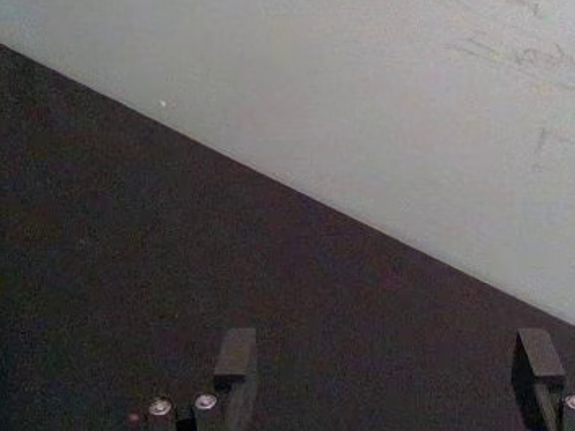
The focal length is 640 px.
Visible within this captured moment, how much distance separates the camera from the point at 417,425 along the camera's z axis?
0.329m

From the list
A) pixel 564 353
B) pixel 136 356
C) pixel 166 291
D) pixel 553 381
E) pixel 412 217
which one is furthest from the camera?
pixel 412 217

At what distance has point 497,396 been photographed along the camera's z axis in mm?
360

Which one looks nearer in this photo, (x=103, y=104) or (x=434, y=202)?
(x=434, y=202)

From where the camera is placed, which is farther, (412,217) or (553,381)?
(412,217)

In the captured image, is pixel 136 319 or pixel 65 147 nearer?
pixel 136 319

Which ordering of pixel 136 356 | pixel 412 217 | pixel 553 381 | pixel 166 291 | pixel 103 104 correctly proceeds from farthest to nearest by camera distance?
pixel 103 104, pixel 412 217, pixel 166 291, pixel 136 356, pixel 553 381

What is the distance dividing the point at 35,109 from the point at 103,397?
0.761ft

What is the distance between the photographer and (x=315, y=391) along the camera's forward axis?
32.8cm

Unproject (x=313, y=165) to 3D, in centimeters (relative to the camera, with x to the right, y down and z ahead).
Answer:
(1.9, -3.6, 45.7)

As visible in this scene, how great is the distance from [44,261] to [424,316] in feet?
0.708

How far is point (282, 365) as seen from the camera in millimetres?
333

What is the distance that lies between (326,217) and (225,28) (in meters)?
0.148

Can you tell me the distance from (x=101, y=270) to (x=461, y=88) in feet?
0.775

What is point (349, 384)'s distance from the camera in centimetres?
33.7

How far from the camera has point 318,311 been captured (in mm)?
371

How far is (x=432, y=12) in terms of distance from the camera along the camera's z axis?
0.378 metres

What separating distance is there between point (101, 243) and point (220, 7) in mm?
178

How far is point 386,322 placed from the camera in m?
0.380

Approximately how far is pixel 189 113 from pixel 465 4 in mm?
215

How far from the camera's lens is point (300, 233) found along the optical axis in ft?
1.392

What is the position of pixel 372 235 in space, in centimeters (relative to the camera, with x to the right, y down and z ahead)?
(5.9, 1.3, 44.6)

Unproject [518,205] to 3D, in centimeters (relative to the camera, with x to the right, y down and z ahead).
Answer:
(15.3, -0.6, 41.3)
